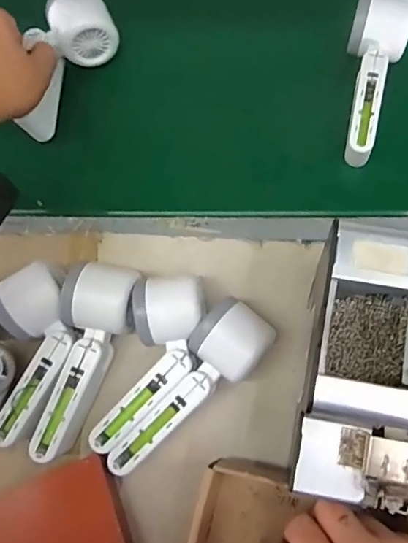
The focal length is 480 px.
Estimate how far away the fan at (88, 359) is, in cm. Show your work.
Edge pixels: (97, 262), (52, 460)
True size ≈ 17.0 cm
Size in pixels = √((97 − 52)² + (460 − 262)²) = 203 px
Depth = focal length × true size ÷ size in pixels = 480 × 17.0 ÷ 203 = 40.2 cm
